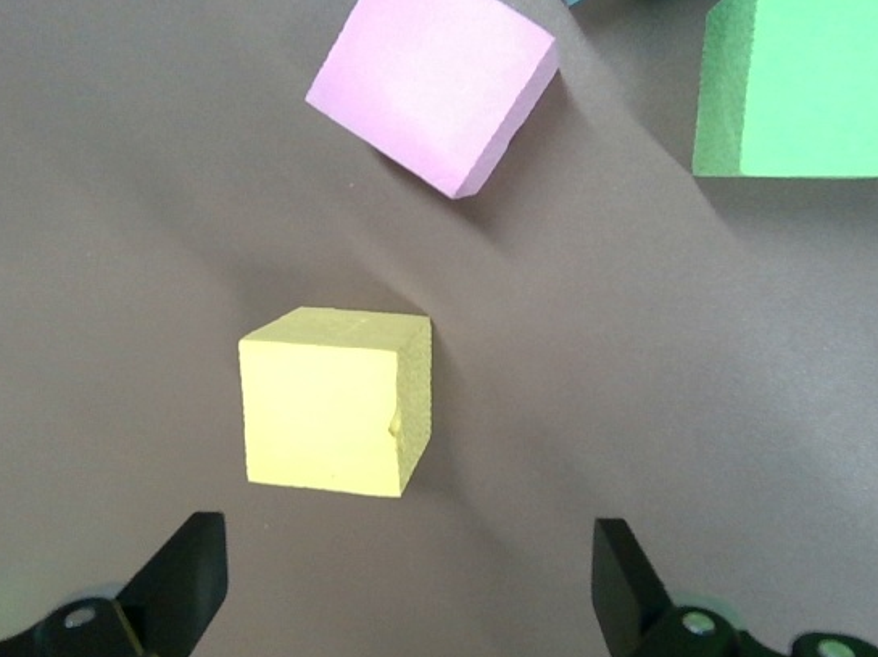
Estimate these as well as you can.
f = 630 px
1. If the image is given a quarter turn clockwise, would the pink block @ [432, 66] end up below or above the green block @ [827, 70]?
above
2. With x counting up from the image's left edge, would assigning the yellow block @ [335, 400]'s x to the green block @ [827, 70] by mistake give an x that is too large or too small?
too small
